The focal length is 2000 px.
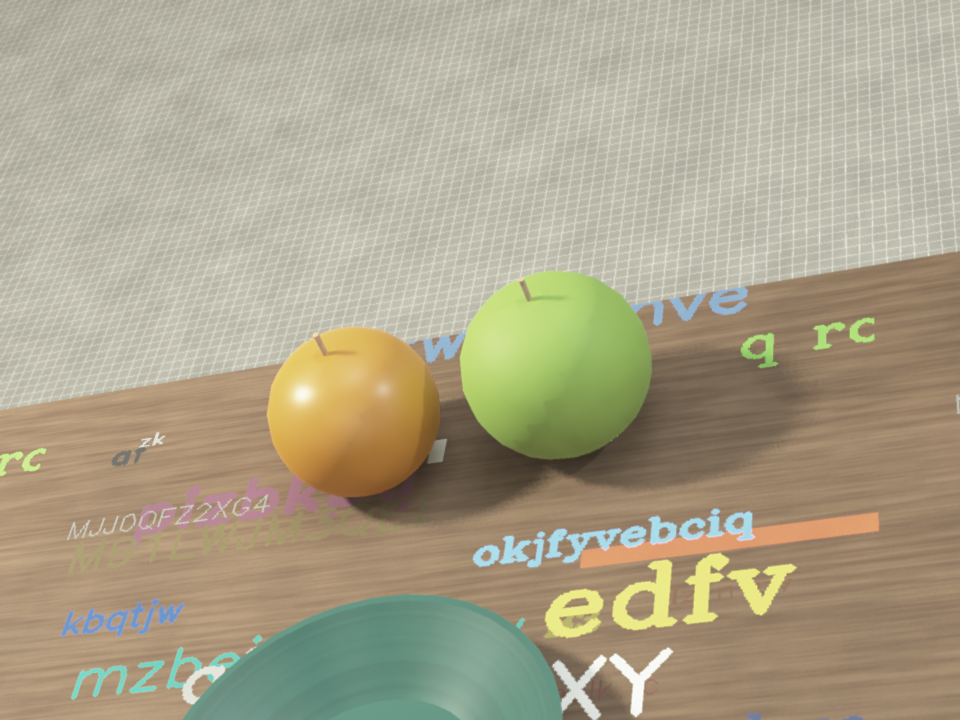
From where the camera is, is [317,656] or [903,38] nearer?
[317,656]

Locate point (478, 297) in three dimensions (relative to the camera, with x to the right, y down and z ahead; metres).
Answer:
(-0.002, -0.062, 2.001)

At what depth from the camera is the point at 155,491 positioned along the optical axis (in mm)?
837

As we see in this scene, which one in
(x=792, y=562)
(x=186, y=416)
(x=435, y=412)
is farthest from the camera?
(x=186, y=416)

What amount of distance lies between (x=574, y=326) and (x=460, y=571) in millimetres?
101

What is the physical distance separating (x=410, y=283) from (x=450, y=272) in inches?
1.71

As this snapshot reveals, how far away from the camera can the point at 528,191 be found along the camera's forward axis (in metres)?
2.110

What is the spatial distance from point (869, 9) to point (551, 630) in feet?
5.163

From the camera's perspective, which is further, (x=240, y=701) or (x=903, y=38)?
(x=903, y=38)

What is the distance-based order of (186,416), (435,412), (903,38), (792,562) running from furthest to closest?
(903,38) → (186,416) → (435,412) → (792,562)

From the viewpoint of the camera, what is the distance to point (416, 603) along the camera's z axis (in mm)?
707

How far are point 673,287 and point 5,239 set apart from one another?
89.1 centimetres

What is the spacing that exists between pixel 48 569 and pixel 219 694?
0.147 metres

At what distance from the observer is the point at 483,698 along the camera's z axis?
68.1cm

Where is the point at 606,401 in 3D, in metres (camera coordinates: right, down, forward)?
(0.046, 0.015, 0.732)

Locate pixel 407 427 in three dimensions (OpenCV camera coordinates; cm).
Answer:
(-2.7, 2.6, 75.8)

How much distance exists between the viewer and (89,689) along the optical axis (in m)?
0.761

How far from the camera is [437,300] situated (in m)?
2.020

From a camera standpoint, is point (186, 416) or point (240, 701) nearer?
point (240, 701)

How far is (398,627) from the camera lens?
2.322 feet

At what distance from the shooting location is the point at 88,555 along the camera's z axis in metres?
0.820

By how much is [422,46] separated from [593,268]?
54.8 centimetres

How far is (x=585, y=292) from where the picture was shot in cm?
74.0
